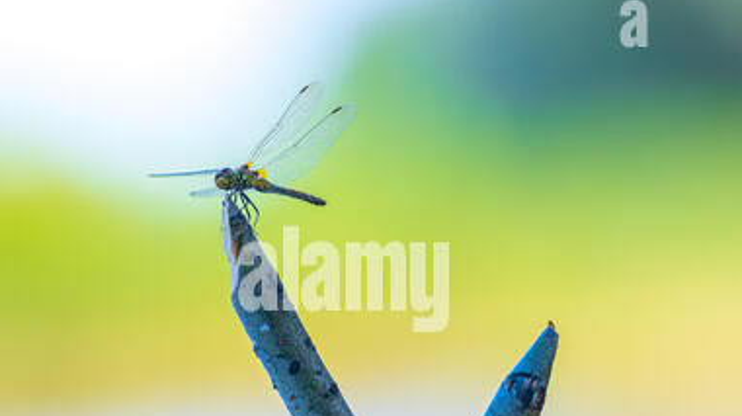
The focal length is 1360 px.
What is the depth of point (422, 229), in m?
0.383
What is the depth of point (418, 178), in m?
0.395
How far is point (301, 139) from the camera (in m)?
0.323
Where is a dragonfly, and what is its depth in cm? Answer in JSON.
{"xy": [276, 155], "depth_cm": 31.4}
